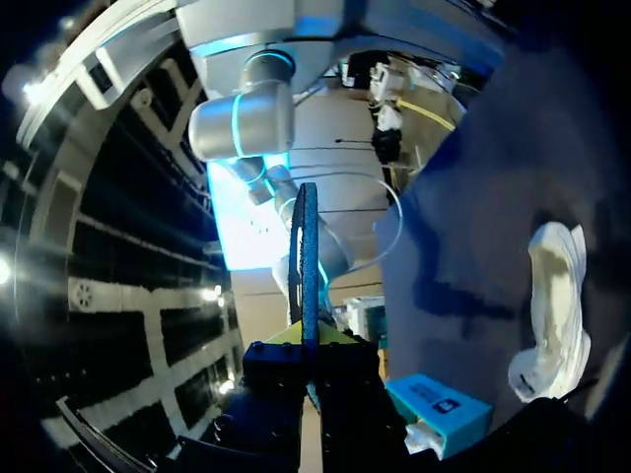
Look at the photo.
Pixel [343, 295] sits 2.13 meters from the camera.
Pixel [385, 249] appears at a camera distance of 0.89 meters.
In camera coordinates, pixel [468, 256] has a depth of 0.38 meters.
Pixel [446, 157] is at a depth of 0.42 meters.
